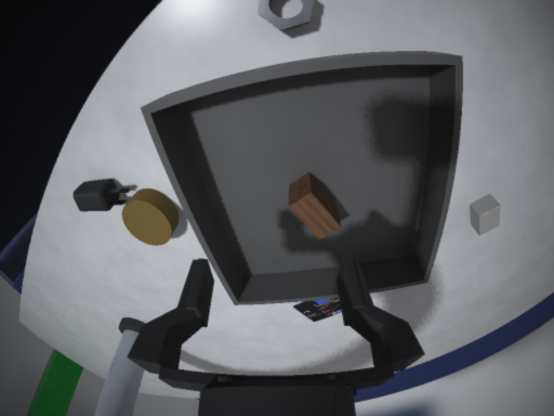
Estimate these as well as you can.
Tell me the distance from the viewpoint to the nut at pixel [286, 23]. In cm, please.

approximately 12.5 cm

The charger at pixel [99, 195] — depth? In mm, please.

approximately 195 mm

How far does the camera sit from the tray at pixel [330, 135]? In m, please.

approximately 0.181 m

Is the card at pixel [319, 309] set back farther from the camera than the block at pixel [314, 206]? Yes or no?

yes

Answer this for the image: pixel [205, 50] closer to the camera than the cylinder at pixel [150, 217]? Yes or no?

yes

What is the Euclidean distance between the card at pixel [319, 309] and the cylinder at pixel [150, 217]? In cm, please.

approximately 23.5 cm

